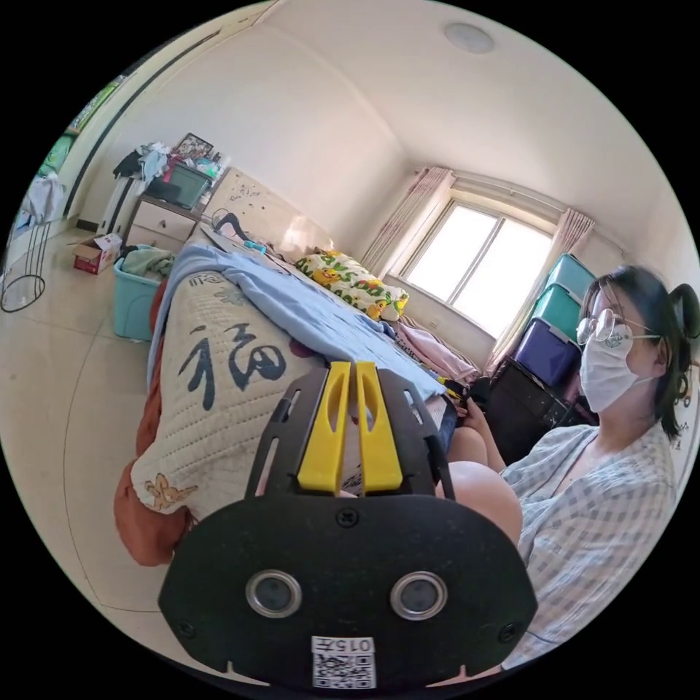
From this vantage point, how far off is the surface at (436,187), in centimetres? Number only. 238.6
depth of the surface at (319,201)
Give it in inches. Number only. 95.5
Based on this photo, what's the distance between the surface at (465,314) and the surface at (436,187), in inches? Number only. 83.9
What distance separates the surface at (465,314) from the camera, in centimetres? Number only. 225.5
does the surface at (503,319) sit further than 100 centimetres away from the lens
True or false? True.
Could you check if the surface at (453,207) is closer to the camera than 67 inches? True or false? False.
